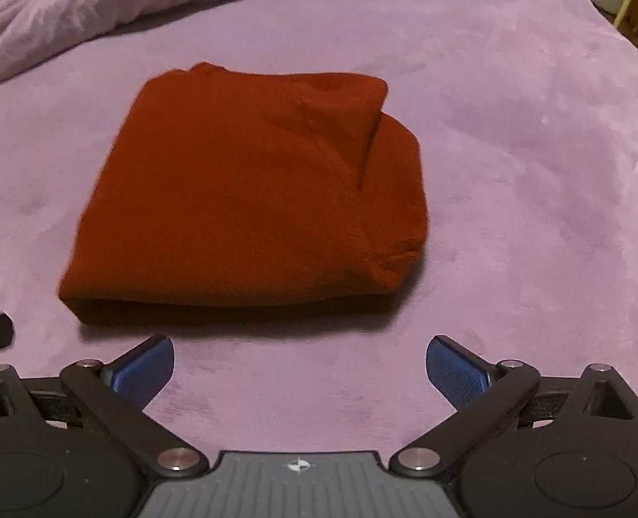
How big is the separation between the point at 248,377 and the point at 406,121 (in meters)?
0.251

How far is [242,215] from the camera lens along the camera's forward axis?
0.241 metres

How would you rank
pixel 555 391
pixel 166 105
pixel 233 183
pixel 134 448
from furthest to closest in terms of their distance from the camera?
pixel 166 105 → pixel 233 183 → pixel 555 391 → pixel 134 448

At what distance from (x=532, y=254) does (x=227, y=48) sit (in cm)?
43.4

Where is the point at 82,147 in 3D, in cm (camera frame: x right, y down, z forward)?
(-26.5, -12.5, 39.1)

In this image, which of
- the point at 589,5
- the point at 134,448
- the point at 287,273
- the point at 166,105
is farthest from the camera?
the point at 589,5

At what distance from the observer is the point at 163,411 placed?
21.9 cm

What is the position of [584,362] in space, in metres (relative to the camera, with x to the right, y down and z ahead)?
(0.162, 0.064, 0.204)

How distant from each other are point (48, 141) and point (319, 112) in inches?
14.56

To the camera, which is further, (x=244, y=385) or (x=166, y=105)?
(x=166, y=105)

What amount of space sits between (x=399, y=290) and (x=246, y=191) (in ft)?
0.369

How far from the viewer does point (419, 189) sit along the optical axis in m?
0.253

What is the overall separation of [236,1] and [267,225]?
53.0 centimetres

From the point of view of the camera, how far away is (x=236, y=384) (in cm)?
22.7

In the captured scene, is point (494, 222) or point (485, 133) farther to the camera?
point (485, 133)

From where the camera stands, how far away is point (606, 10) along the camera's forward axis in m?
1.472

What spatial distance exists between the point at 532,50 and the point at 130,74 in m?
0.530

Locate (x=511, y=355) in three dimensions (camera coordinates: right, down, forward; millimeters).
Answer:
(113, 57, 216)

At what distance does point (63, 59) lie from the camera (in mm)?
556

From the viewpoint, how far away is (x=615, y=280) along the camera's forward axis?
0.230m

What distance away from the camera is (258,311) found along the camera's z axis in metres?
0.250

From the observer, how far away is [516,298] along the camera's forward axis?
23.5 centimetres

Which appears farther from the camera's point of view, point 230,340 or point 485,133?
point 485,133
